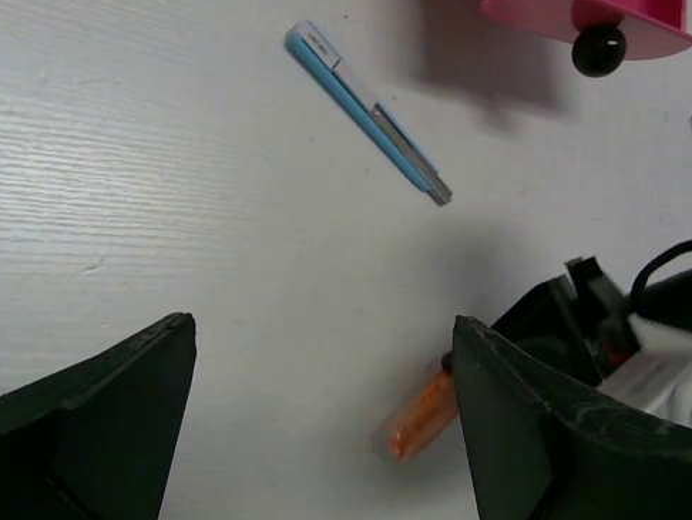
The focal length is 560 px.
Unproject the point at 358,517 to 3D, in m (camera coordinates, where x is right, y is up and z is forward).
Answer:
(0.007, -0.144, 0.309)

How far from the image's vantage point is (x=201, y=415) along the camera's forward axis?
26.3 cm

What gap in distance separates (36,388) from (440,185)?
0.980 feet

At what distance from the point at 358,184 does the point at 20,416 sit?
264 mm

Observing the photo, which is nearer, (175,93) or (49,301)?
(49,301)

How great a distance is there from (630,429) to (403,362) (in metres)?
0.266

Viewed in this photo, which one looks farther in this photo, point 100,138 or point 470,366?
point 100,138

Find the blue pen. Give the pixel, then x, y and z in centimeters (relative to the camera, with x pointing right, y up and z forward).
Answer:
(369, 127), at (1.4, 7.8, 33.0)

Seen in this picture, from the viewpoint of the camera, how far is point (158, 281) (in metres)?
0.257

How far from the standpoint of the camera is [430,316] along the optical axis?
352 mm

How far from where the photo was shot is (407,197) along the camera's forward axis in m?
0.349

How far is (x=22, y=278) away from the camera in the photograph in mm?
226

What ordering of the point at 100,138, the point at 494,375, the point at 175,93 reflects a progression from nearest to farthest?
the point at 494,375 → the point at 100,138 → the point at 175,93

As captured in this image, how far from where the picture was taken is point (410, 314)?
34.3 centimetres

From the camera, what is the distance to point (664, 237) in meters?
0.530

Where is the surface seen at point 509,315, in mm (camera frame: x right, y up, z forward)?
(91, -31, 314)

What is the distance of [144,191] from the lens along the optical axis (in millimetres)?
257

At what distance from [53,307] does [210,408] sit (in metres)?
0.084
